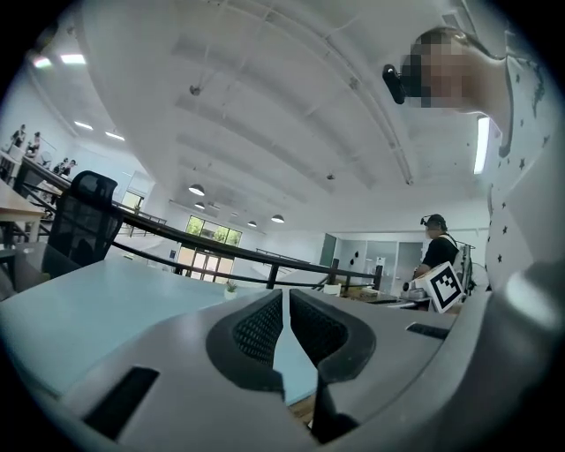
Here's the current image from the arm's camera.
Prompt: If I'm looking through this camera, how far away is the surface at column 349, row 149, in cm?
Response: It's roughly 272.8 centimeters from the lens.

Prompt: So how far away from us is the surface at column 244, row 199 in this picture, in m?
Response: Roughly 6.856 meters from the viewpoint.

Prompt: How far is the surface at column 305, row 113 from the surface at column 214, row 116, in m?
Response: ~2.246 meters

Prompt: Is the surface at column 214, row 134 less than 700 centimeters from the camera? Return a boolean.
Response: True

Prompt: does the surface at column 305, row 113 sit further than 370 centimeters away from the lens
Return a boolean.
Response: False

